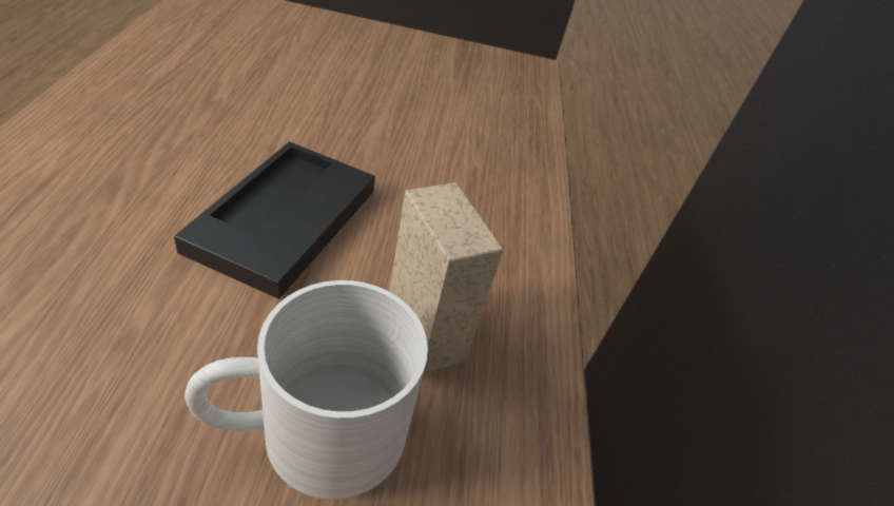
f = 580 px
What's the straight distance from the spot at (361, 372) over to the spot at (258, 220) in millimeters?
158 millimeters

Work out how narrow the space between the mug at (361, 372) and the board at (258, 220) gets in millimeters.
69 millimeters

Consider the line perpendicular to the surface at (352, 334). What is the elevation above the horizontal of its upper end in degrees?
0°

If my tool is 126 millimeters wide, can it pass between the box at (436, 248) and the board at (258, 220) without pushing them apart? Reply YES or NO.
NO

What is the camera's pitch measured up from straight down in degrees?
47°

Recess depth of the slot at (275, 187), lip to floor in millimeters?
9 millimeters

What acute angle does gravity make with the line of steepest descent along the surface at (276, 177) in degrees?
89°

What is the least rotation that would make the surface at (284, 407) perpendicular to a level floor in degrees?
0°

